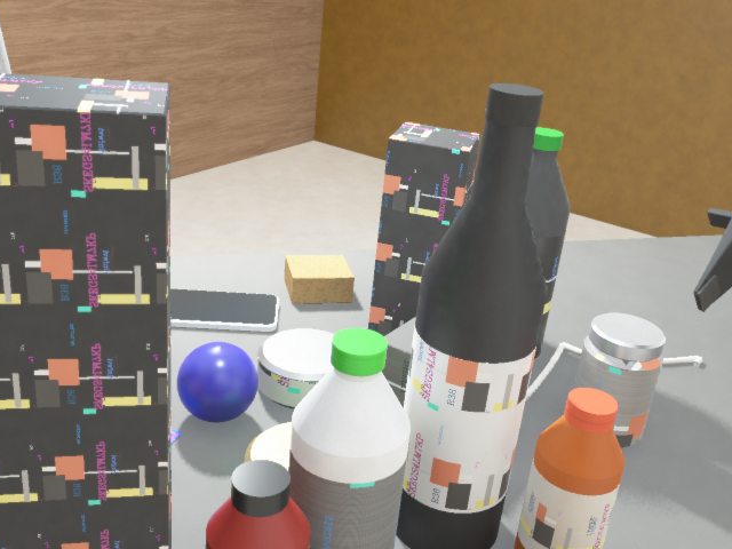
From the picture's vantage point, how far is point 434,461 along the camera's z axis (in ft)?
1.668

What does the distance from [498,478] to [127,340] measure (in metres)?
0.265

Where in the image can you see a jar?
[623, 368]

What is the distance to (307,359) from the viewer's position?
2.245 ft

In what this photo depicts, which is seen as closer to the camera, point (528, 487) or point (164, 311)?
point (164, 311)

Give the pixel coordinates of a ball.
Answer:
(217, 382)

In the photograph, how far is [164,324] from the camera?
360mm

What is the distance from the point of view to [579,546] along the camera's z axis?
20.06 inches

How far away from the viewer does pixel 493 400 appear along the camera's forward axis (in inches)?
19.13

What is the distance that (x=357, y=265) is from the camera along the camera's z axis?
3.144 feet

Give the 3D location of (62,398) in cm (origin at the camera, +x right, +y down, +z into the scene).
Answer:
(-13.5, 5.5, 36.6)

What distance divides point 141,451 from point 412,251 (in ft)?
1.329

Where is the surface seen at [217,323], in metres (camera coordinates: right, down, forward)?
(-0.141, 0.046, 0.785)

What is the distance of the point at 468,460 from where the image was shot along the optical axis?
19.76 inches

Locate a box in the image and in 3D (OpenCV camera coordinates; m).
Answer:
(416, 213), at (0.046, -0.055, 0.733)

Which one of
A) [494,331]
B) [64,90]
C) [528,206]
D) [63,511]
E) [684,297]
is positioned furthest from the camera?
[684,297]

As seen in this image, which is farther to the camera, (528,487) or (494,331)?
(528,487)

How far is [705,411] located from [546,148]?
0.913ft

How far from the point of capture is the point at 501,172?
0.451 m

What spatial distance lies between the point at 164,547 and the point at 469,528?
204 millimetres
